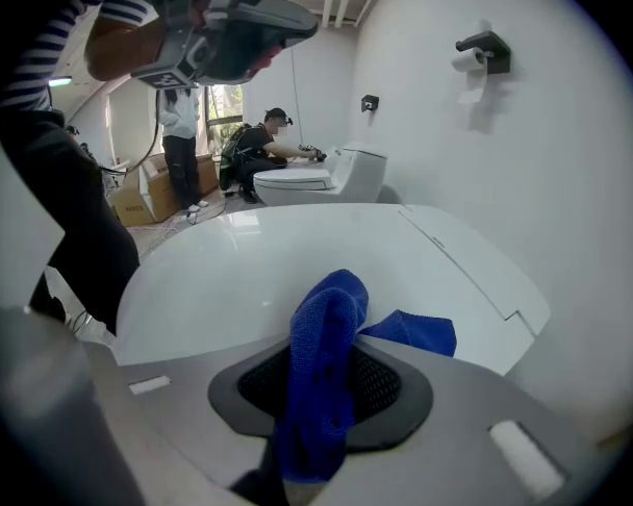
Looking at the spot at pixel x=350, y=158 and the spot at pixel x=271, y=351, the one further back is the spot at pixel x=350, y=158.
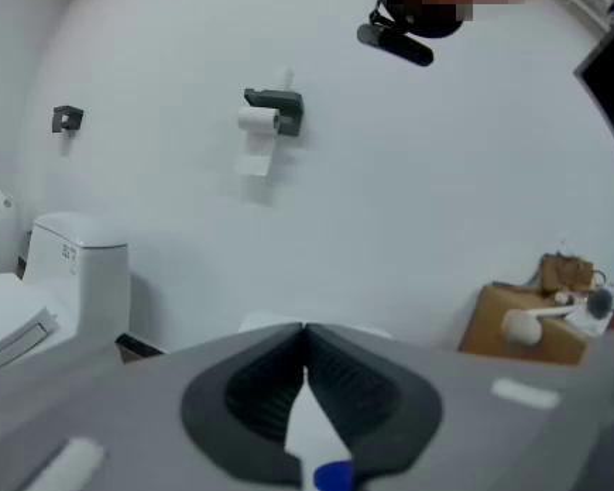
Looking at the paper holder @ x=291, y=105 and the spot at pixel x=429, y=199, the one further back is the spot at pixel x=429, y=199.
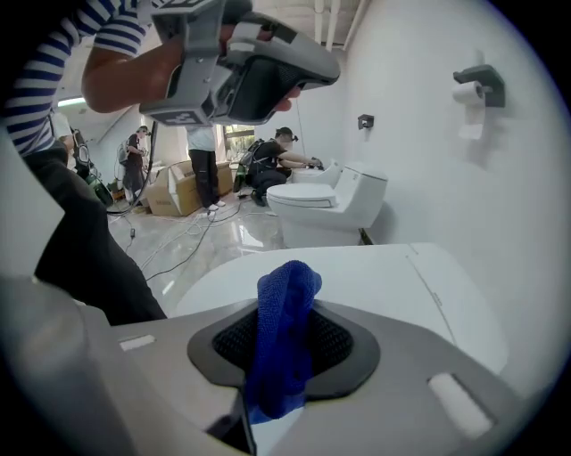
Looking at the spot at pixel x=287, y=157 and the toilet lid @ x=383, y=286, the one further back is the spot at pixel x=287, y=157.
